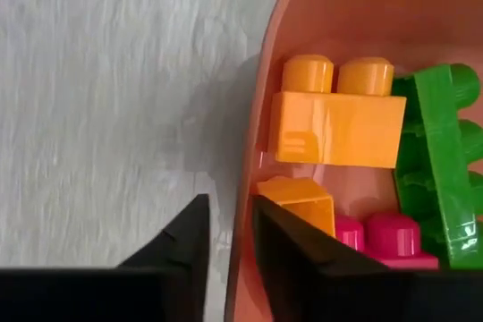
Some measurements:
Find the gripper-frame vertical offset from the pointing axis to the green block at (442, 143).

1.1 cm up

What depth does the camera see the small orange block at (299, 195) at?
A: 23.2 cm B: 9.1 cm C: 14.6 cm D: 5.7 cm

C

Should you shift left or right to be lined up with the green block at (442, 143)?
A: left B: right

B

